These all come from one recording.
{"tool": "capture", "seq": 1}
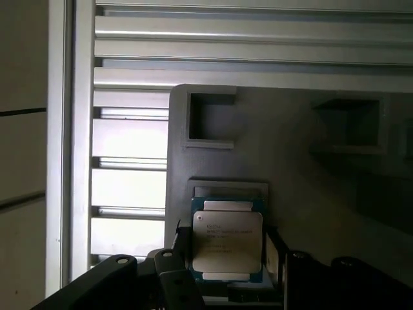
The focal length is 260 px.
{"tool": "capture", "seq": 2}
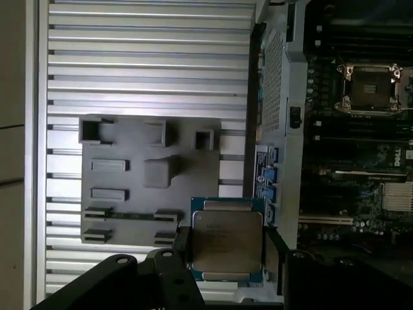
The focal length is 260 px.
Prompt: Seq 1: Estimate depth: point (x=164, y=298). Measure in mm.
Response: Around 83 millimetres.

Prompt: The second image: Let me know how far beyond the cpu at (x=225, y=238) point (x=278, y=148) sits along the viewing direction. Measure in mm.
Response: Around 99 millimetres.

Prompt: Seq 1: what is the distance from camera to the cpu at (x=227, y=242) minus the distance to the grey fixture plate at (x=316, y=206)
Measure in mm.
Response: Around -39 millimetres.

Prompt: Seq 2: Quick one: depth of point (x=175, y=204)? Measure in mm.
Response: Around 405 millimetres.

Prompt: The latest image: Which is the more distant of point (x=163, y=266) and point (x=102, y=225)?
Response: Point (x=102, y=225).

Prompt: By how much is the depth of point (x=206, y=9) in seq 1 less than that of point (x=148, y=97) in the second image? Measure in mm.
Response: 208 millimetres.

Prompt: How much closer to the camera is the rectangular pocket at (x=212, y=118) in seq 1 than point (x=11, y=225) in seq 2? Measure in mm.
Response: 1075 millimetres.

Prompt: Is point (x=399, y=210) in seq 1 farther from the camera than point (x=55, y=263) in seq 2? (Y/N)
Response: N.

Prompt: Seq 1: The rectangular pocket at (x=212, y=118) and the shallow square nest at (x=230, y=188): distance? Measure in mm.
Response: Around 54 millimetres.

